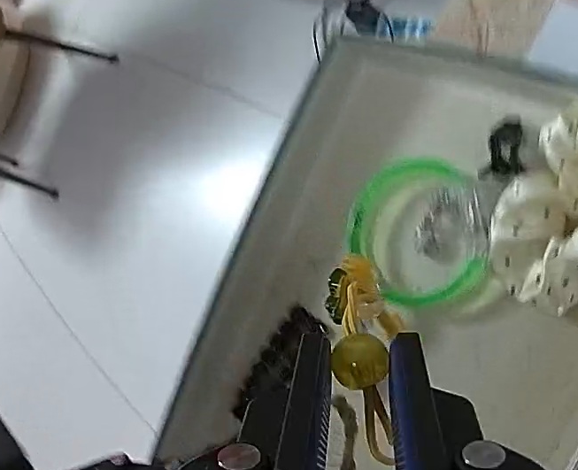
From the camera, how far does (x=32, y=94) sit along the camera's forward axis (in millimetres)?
1840

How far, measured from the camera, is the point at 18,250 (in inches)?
65.12

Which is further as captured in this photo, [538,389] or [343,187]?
[343,187]

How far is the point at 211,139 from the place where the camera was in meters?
1.21

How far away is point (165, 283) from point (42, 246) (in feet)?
1.97

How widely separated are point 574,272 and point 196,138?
111.3 centimetres

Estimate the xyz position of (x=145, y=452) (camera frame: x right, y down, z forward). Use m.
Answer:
(-0.343, 0.503, 1.166)

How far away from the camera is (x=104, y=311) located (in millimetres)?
1326

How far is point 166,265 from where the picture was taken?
121.8cm

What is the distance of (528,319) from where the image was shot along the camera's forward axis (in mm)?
237

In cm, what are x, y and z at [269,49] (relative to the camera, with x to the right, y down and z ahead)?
(-5.0, -41.2, 116.4)

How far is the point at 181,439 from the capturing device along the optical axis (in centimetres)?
32.3

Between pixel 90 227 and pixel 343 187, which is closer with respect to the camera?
pixel 343 187

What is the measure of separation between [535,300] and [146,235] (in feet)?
3.75

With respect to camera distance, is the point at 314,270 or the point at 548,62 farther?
the point at 314,270

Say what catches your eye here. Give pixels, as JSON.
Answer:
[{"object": "yellow bracelet", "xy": [358, 360]}]

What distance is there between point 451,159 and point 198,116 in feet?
3.43

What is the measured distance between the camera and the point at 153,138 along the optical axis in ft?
4.38
